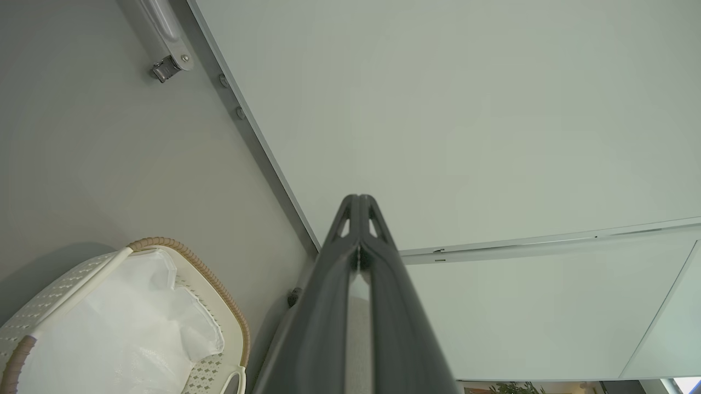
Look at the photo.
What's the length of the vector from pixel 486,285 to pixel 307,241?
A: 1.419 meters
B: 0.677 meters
B
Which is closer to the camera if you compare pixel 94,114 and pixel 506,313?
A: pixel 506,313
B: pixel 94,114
B
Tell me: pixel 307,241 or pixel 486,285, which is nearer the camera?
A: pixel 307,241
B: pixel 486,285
B
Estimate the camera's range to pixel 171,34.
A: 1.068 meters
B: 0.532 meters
B
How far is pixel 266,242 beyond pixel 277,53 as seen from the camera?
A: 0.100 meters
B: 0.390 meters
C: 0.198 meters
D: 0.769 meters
C
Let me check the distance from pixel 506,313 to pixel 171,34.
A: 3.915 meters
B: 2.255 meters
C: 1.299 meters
C
